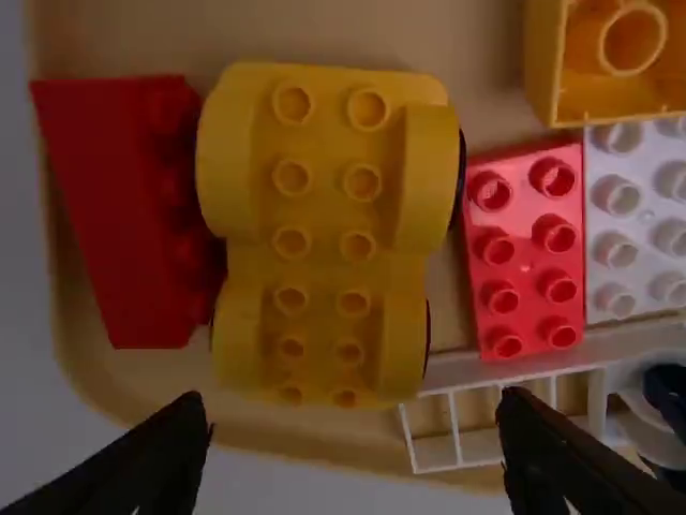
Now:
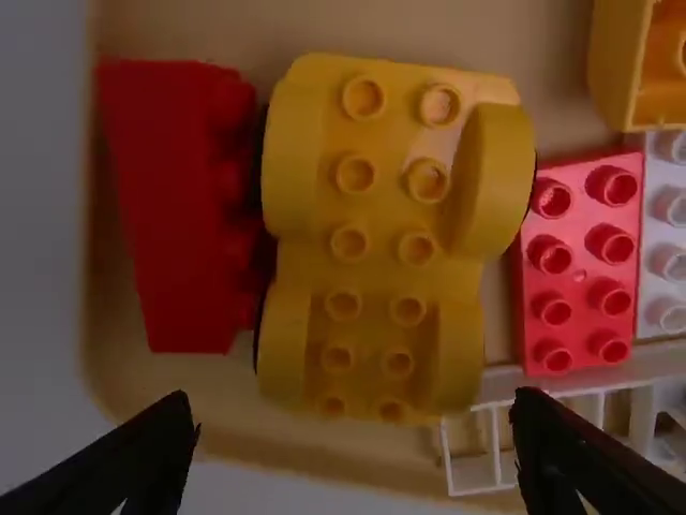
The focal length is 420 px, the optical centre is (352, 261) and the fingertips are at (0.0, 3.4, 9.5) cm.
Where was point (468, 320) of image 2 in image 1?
[411, 311]
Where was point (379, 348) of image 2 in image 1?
[329, 339]
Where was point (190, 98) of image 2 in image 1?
[122, 113]
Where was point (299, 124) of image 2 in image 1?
[230, 132]
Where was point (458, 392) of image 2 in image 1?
[403, 379]
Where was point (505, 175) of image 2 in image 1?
[429, 175]
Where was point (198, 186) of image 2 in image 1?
[139, 194]
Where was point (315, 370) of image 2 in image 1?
[270, 362]
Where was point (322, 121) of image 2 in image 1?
[253, 128]
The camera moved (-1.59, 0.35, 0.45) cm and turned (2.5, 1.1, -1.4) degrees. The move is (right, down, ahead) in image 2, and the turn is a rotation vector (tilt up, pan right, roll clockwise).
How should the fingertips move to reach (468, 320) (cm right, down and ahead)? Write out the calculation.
Match in image 1: (411, 311)
Lens distortion: small
Without the rotation = (411, 311) rotated by (-2.5, -1.1, 1.4) degrees = (402, 331)
Shift in x = 402 - 468 = -66 px
Pixels from centre = 402 - 352 = 50 px
Depth = (focal length * move right - pixels from centre * move ahead) / shift = (420 * (-1.59) - 50 * 0.45) / (-66) = (-667.8 - 22.5) / (-66) = -690.3 / (-66) = 10.5 cm
Right of the camera = (x - centre x) * depth / focal length = (468 - 352) * 10.5 / 420 = 2.9 cm
Down from the camera = (y - centre y) * depth / focal length = (320 - 261) * 10.5 / 420 = 1.5 cm
Offset = (right, down, depth) - fingertips = (2.9, 1.5, 10.5) - (0.0, 3.4, 9.5) = (2.9, -1.9, 1.0) cm
Between the fingers? no
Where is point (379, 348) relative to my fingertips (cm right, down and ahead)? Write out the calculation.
Match in image 1: (329, 339)
Lens distortion: small
Without the rotation = (329, 339) rotated by (-2.5, -1.1, 1.4) degrees = (319, 358)
Shift in x = 319 - 379 = -60 px
Pixels from centre = 319 - 352 = -33 px
Depth = (focal length * move right - pixels from centre * move ahead) / shift = (420 * (-1.59) - (-33) * 0.45) / (-60) = (-667.8 - (-14.85)) / (-60) = -652.95 / (-60) = 10.9 cm
Right of the camera = (x - centre x) * depth / focal length = (379 - 352) * 10.9 / 420 = 0.7 cm
Down from the camera = (y - centre y) * depth / focal length = (348 - 261) * 10.9 / 420 = 2.3 cm
Offset = (right, down, depth) - fingertips = (0.7, 2.3, 10.9) - (0.0, 3.4, 9.5) = (0.7, -1.1, 1.4) cm
Between the fingers? no
